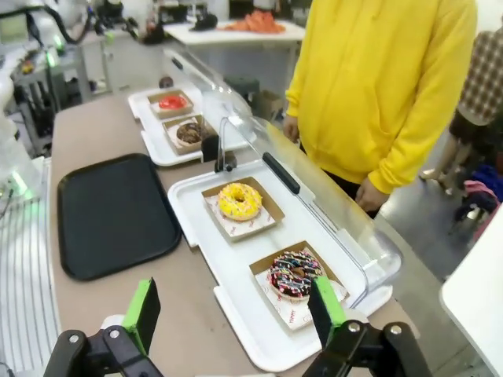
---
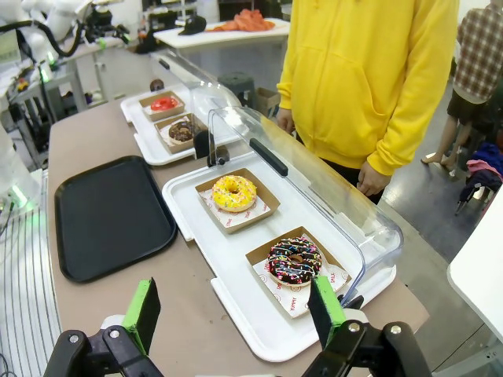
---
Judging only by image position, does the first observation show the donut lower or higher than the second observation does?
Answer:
higher
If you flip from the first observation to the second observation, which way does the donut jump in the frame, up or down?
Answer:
down
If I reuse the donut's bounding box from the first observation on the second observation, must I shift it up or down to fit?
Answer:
down
